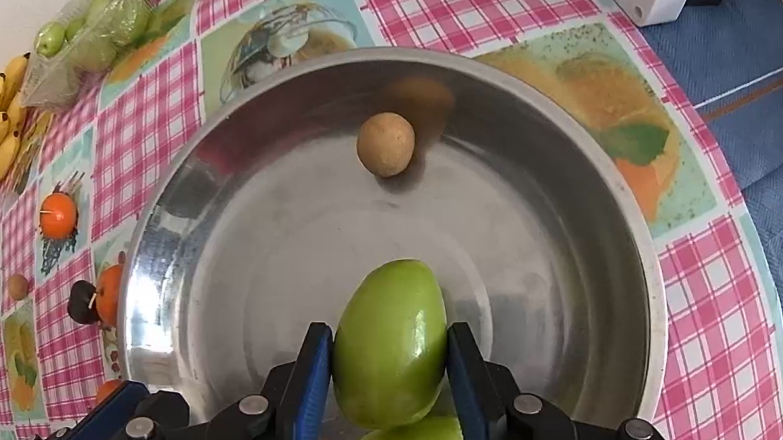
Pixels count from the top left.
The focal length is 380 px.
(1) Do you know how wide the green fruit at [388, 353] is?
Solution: Close to 3.3 centimeters.
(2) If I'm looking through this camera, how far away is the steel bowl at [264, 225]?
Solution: 18.0 centimeters or so.
